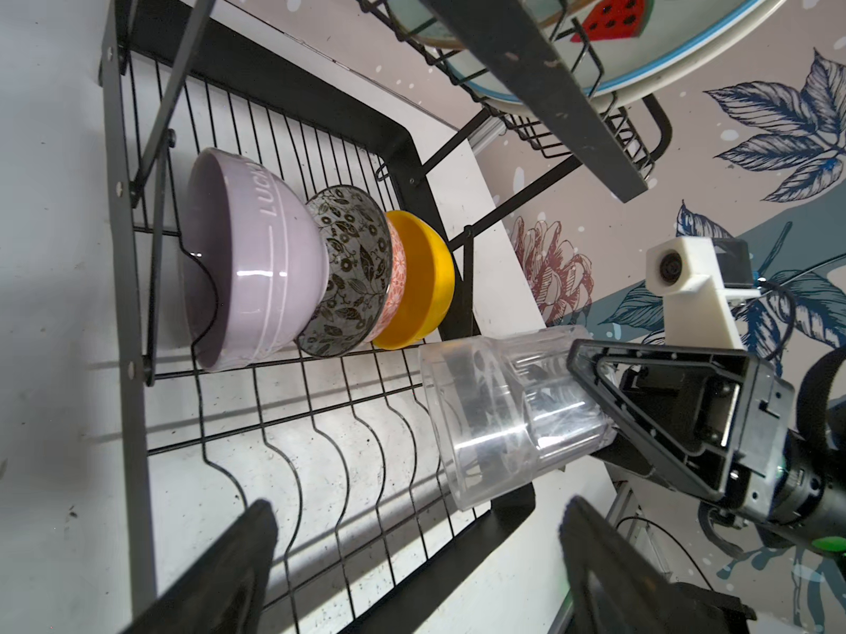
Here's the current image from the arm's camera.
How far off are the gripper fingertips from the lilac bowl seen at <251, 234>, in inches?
5.2 in, roughly.
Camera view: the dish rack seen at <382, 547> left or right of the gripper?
Hmm, left.
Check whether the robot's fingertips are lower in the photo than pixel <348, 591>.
No.
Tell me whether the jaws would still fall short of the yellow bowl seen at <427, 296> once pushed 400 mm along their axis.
No.
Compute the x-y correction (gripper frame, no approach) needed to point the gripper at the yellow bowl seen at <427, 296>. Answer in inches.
It's 0.4 in right and 1.0 in down.
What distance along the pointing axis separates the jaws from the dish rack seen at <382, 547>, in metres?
Close to 0.106 m.
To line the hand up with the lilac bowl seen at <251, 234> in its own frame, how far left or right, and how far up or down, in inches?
It's 2.9 in left and 1.7 in up in the gripper's frame.
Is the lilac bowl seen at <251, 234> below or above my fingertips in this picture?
The lilac bowl seen at <251, 234> appears above the fingertips in the picture.
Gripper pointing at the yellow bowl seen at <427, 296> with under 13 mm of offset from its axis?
No.
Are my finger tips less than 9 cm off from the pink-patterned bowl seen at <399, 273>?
No.
